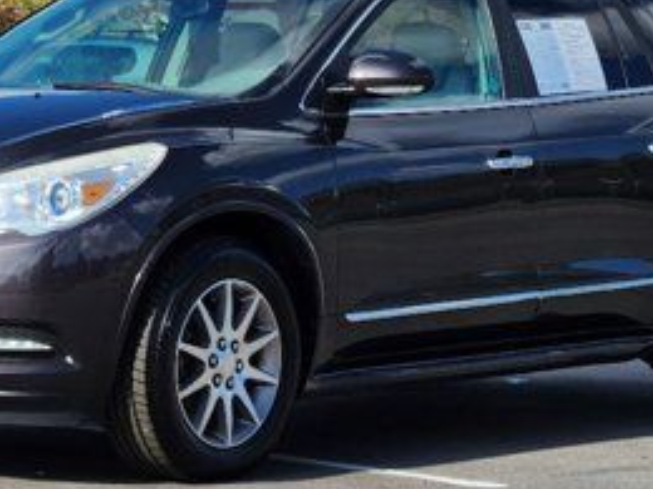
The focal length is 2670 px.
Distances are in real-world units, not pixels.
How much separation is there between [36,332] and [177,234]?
58 centimetres

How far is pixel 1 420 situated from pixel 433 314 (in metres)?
1.82

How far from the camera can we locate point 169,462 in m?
8.72

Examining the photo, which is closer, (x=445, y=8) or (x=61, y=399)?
(x=61, y=399)

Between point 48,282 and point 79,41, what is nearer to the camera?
point 48,282

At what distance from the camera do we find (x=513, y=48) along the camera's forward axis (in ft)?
33.3

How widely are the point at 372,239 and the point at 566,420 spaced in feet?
6.54

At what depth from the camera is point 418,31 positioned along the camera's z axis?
9.86 metres

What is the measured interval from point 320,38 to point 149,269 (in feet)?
4.26

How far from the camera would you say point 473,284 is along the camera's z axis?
32.1 ft

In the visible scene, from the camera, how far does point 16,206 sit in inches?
333

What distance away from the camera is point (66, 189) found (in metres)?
8.53

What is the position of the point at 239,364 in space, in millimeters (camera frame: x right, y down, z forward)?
(-289, 402, 8907)

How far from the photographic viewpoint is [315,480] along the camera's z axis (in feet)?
29.8

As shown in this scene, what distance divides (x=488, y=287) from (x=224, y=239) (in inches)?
52.6

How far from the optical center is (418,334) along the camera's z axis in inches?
379

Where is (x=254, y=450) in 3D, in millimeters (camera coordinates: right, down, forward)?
(-240, 690, 8955)

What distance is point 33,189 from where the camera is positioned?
848cm

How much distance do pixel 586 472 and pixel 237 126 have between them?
1784 millimetres

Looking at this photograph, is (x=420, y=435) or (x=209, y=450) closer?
(x=209, y=450)

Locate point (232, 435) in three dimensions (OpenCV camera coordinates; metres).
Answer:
(-0.31, 0.64, 8.92)
